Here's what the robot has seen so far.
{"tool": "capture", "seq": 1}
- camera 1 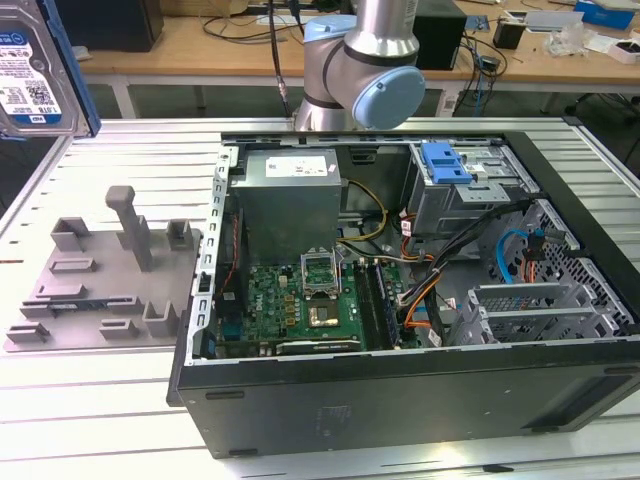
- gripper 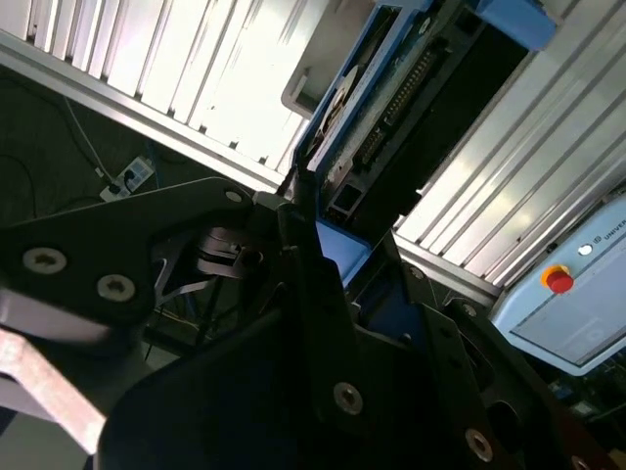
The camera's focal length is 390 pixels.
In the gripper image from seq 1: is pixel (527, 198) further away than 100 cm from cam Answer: No.
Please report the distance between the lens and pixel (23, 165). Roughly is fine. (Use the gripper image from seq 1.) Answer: 137 cm.
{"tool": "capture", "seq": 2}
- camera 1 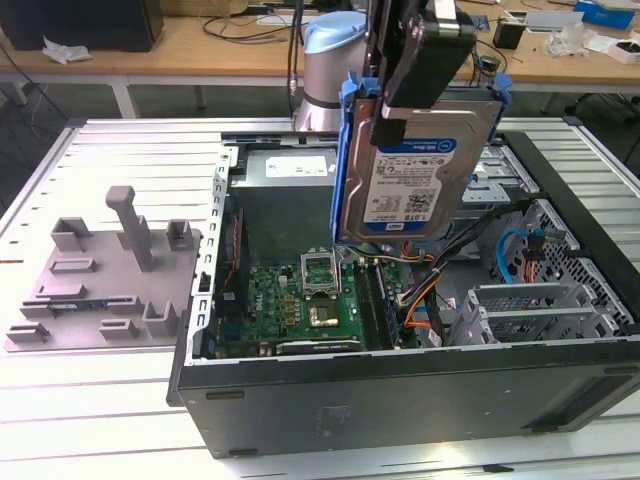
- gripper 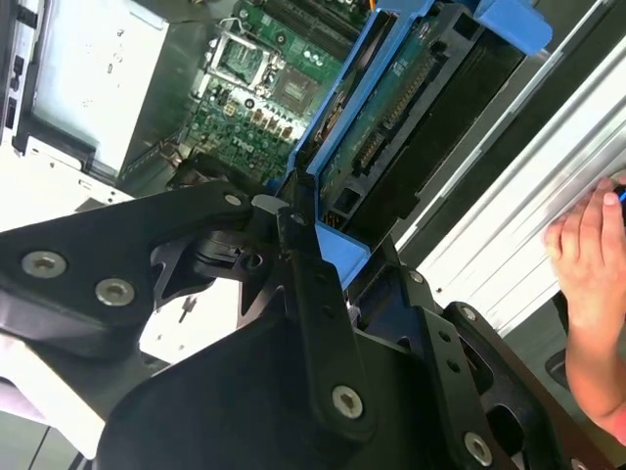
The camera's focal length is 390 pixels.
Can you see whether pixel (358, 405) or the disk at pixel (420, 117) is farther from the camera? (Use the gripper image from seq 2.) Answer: The disk at pixel (420, 117).
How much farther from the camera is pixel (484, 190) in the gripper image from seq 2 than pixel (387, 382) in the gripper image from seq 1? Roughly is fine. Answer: 21 cm.
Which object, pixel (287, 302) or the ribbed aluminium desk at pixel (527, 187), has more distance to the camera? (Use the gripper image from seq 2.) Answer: The ribbed aluminium desk at pixel (527, 187).
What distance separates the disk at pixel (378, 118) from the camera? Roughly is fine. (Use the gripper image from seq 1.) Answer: 12 cm.
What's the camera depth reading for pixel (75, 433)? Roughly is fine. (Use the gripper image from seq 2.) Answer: 6 cm.
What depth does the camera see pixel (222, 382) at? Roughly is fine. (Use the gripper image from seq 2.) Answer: 6 cm.
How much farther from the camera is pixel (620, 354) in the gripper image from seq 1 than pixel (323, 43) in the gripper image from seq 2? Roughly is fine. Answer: 130 cm.
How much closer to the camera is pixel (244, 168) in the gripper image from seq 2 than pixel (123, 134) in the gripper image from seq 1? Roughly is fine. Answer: 84 cm.
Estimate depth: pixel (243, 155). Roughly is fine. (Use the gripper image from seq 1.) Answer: 48 cm.
